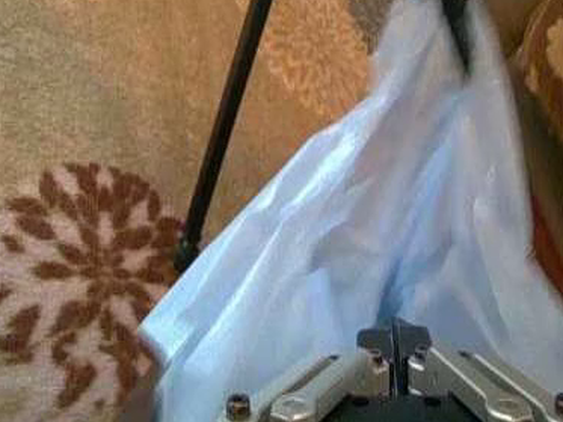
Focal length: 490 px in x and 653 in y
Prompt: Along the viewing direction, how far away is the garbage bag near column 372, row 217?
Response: 0.204 m

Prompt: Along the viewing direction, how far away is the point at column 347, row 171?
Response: 0.198 m

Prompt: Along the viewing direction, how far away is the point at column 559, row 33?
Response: 0.713 m

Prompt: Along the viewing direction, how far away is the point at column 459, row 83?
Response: 0.229 m

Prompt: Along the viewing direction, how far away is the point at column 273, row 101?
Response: 0.825 m

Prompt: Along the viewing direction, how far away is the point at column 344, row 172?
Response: 0.198 m

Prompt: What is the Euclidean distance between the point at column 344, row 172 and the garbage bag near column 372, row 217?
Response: 0.020 m

